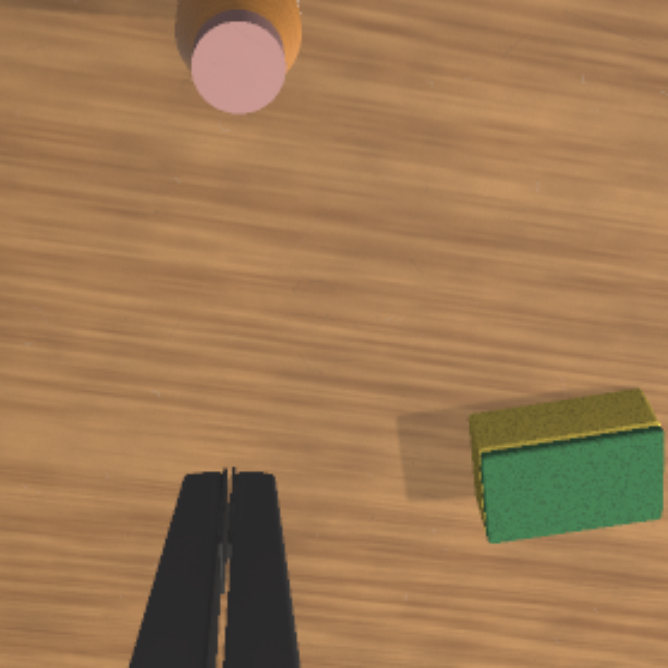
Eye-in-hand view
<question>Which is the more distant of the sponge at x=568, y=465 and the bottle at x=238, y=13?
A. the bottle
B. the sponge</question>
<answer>B. the sponge</answer>
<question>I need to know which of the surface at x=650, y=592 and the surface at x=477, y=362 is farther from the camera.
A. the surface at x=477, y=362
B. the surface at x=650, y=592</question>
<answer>B. the surface at x=650, y=592</answer>
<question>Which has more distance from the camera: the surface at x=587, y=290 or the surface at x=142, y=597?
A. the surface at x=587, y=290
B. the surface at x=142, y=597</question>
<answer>B. the surface at x=142, y=597</answer>
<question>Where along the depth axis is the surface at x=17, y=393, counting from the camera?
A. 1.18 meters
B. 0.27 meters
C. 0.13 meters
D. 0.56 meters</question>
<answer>D. 0.56 meters</answer>
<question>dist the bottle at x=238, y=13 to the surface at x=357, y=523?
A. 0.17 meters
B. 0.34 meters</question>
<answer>B. 0.34 meters</answer>
